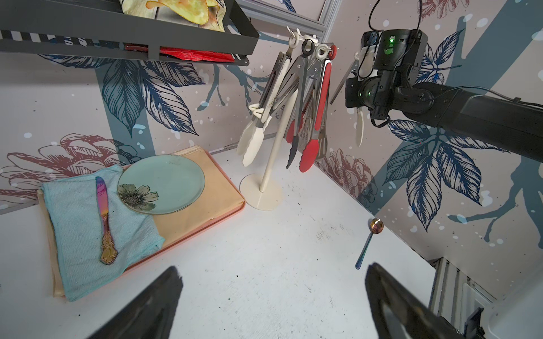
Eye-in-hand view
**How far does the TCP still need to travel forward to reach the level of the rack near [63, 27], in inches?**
7.6in.

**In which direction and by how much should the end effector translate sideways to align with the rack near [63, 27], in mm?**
Left: 231mm.

